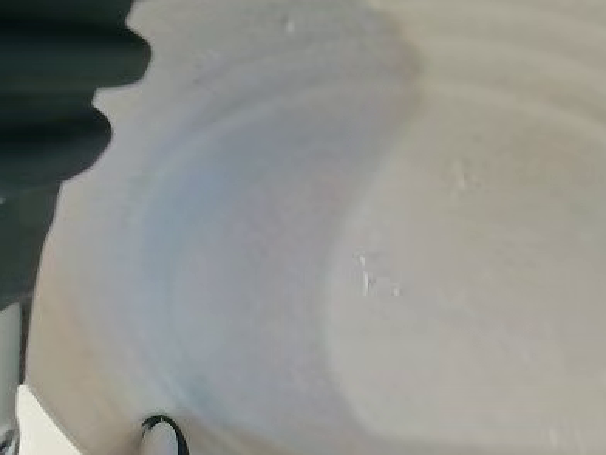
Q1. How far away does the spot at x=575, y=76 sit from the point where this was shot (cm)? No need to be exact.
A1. 14 cm.

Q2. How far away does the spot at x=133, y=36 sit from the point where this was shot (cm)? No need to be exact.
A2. 11 cm.

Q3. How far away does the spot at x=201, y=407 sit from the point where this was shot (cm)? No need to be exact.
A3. 18 cm.

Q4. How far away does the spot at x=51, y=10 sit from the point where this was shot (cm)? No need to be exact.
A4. 9 cm.

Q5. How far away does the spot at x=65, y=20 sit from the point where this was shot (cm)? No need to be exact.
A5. 9 cm.

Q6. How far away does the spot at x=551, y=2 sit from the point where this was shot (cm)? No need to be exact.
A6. 13 cm.

